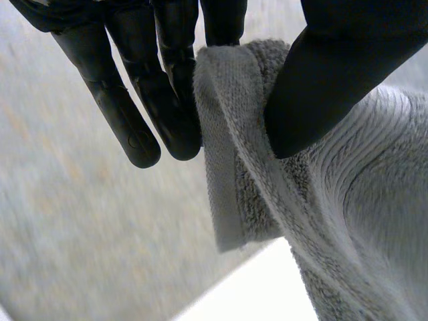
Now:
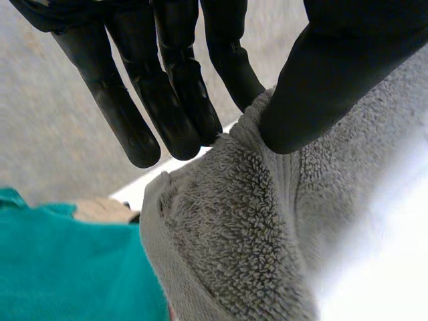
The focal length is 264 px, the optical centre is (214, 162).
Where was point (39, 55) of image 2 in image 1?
[109, 182]
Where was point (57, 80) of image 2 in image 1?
[123, 202]
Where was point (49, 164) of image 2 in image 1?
[113, 288]
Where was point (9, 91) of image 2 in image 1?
[81, 219]
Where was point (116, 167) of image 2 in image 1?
[179, 284]
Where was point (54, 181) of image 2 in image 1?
[117, 306]
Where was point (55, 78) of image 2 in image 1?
[121, 201]
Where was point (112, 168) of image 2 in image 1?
[175, 286]
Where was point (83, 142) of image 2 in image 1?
[146, 261]
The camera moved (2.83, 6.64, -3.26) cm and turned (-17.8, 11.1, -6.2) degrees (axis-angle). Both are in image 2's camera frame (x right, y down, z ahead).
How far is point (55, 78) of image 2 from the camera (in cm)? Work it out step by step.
Same point in image 1: (121, 201)
Lens distortion: small
Without the rotation = (121, 201) rotated by (17.8, -11.1, 6.2) degrees = (58, 104)
Parallax in y = 104 − 78 = 26 px
Pixels from centre = 104 − 162 = -58 px
Depth = (focal length × move down − pixels from centre × move ahead) / parallax = (264 × 6.64 − (-58) × (-3.26)) / 26 = (1752.96 − 189.08) / 26 = 1563.88 / 26 = 60.1 cm
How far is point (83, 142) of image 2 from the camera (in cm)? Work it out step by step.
Same point in image 1: (146, 261)
Lens distortion: small
Without the rotation = (146, 261) rotated by (17.8, -11.1, 6.2) degrees = (88, 168)
Parallax in y = 168 − 142 = 26 px
Pixels from centre = 168 − 162 = 6 px
Depth = (focal length × move down − pixels from centre × move ahead) / parallax = (264 × 6.64 − 6 × (-3.26)) / 26 = (1752.96 − (-19.56)) / 26 = 1772.52 / 26 = 68.2 cm
